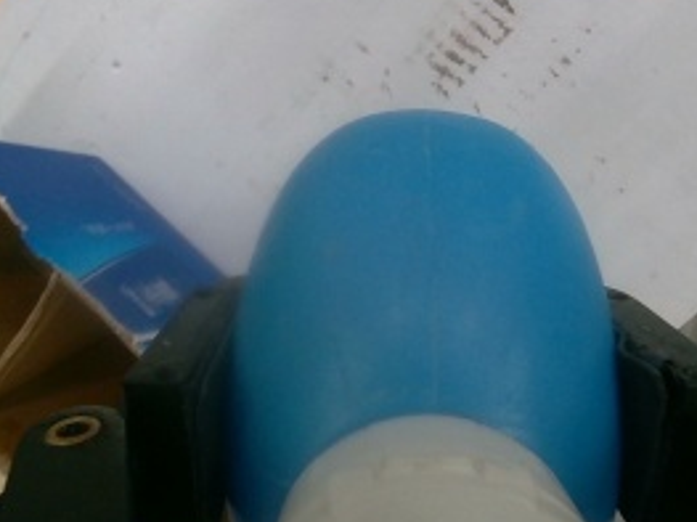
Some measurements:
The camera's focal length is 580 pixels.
<question>I need to know: is pixel [186, 414] nearer the camera than pixel [189, 226] is? Reply YES or NO.</question>
<answer>YES</answer>
<question>For the log: distance between pixel [422, 335] and pixel [541, 425] (centimetres)? Round it. Just the number.</question>
<answer>2</answer>
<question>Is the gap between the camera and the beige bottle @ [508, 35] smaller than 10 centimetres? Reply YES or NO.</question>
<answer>not in view</answer>
<question>Locate the bottle and estimate the distance from the camera (centimetres).</question>
<answer>[422, 306], 8 centimetres</answer>
